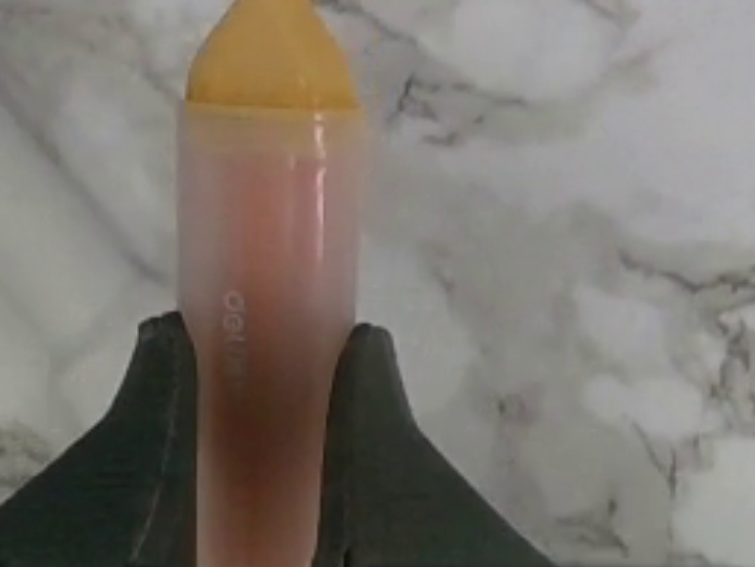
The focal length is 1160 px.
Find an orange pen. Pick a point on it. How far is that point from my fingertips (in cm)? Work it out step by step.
Where the fingertips would meet: pixel (283, 354), depth ~ 14.9 cm
Orange pen: pixel (268, 224), depth ~ 13.9 cm
Forward = object depth - fingertip depth = 13.9 - 14.9 = -1.0 cm
Right of the fingertips ~ -0.1 cm
Down from the fingertips ~ -1.7 cm
Distance = sqrt(forward**2 + right**2 + down**2) = sqrt((-1.0)**2 + (-0.1)**2 + (-1.7)**2) = 2.0 cm
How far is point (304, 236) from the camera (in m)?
0.14
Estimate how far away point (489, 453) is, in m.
0.26
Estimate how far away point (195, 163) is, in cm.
14.3
